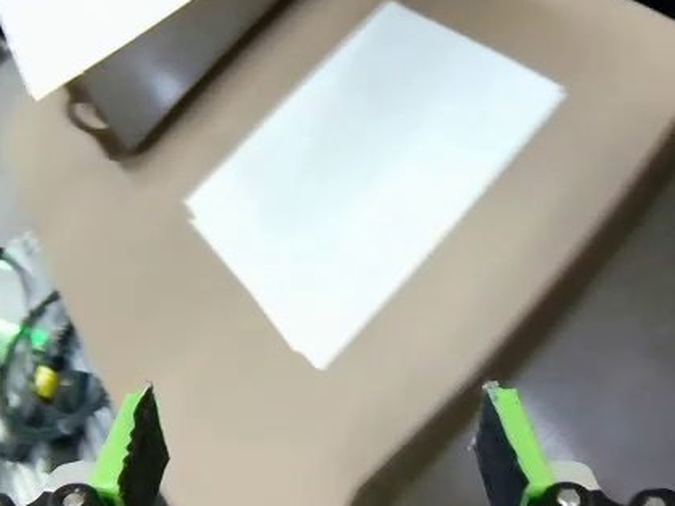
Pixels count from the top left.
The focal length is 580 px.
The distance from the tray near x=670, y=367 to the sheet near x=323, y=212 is 30.2 centimeters.
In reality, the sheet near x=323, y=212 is 30.1 centimeters wide.
